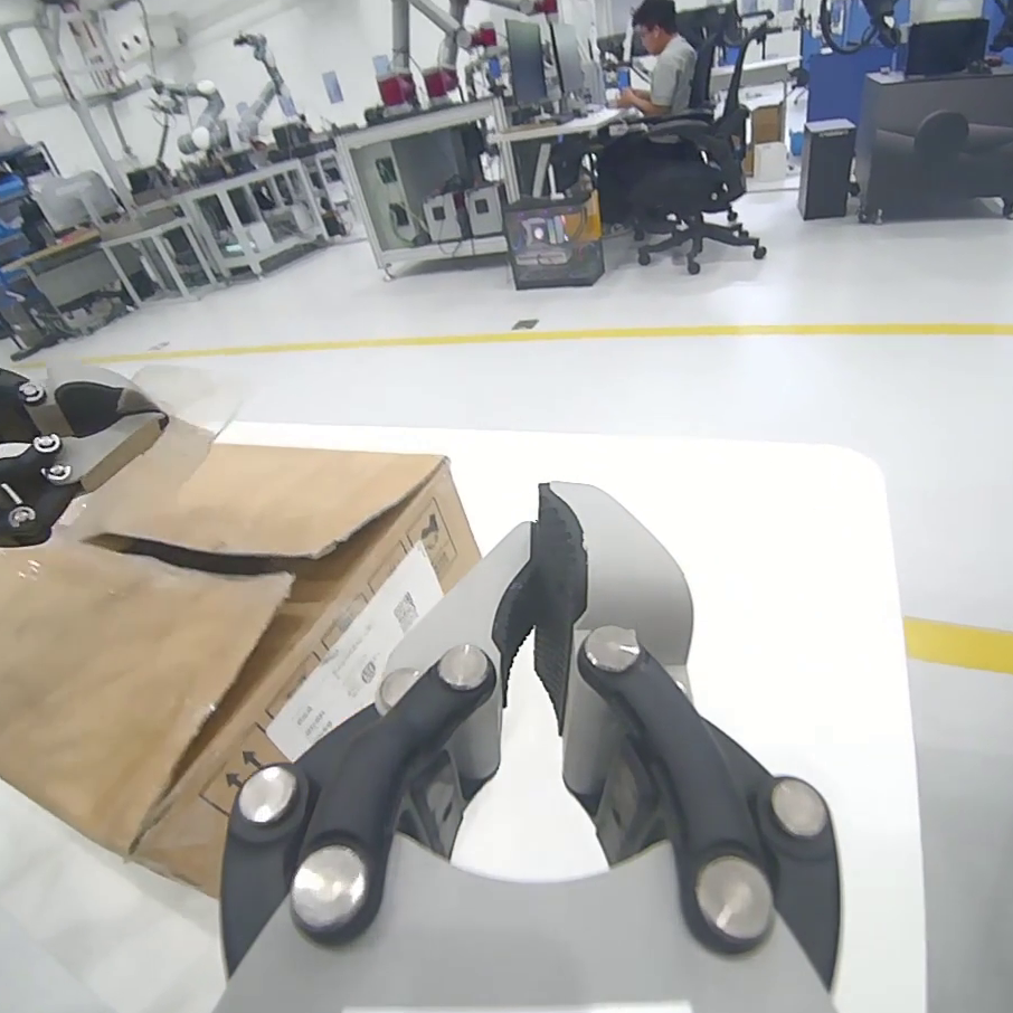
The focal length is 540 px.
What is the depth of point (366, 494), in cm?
30.6
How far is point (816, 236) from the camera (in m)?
2.772
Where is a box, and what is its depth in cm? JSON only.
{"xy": [124, 668], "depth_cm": 23.9}
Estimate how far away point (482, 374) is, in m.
2.235
